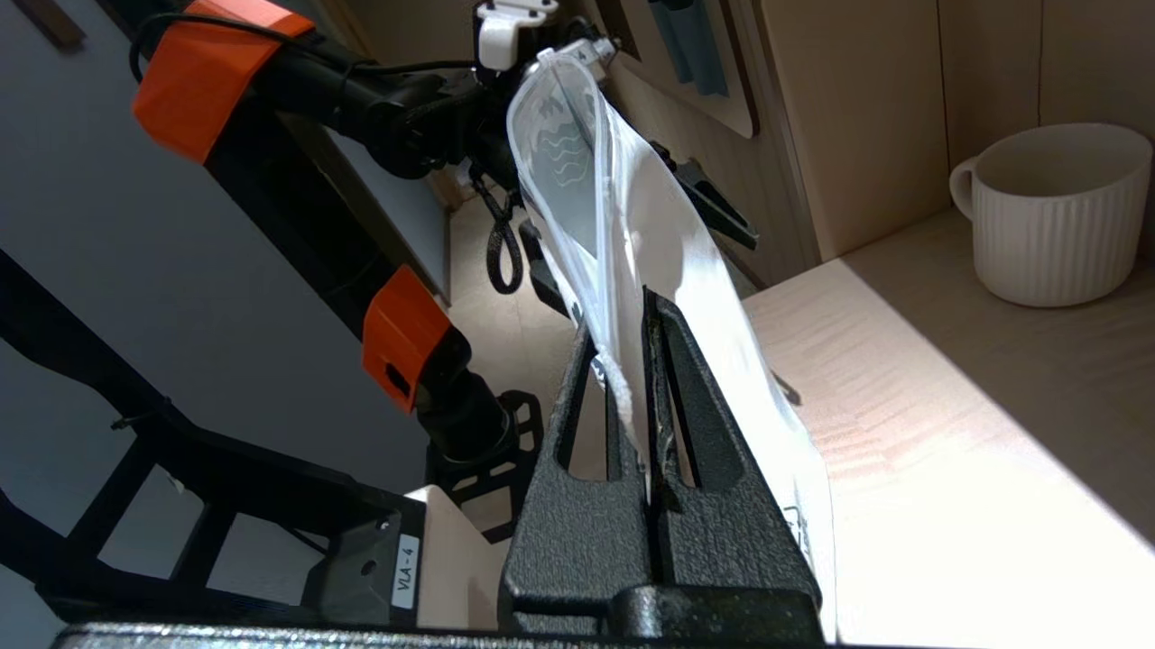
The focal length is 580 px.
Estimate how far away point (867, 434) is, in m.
0.40
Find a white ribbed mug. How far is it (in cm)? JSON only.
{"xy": [1080, 223], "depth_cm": 35.8}
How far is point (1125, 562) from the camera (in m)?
0.28
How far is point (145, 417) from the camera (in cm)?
26.4
